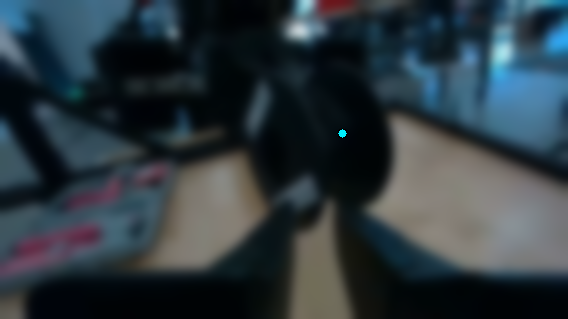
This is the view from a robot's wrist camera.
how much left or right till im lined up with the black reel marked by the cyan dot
right by 1.6cm

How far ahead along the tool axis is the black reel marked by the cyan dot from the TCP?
~3.8cm

